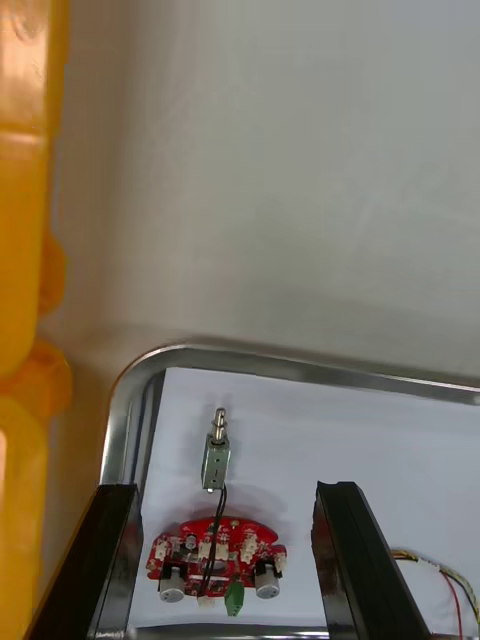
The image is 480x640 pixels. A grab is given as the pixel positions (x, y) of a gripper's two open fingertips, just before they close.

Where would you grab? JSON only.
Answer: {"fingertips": [[187, 439], [245, 444]]}

